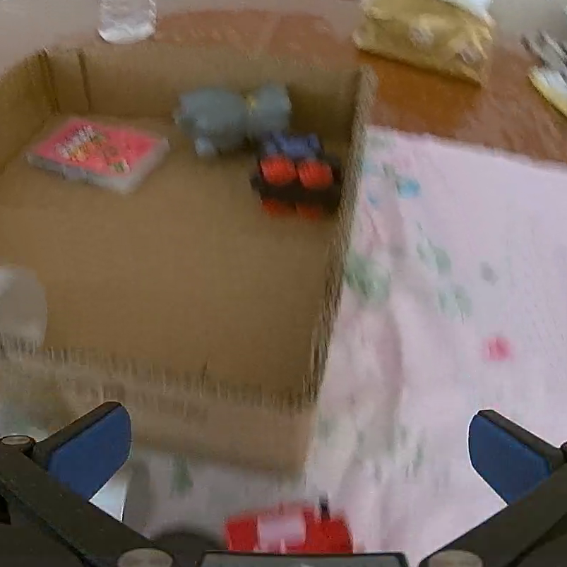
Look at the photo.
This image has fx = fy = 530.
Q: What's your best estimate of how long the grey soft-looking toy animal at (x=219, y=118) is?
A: Around 70 mm, longest side.
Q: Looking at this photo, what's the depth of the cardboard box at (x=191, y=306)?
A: That's 263 mm.
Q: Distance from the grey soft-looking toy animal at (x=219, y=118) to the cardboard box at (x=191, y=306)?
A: About 122 mm.
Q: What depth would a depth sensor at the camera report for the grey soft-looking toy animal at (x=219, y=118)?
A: Approximately 308 mm.
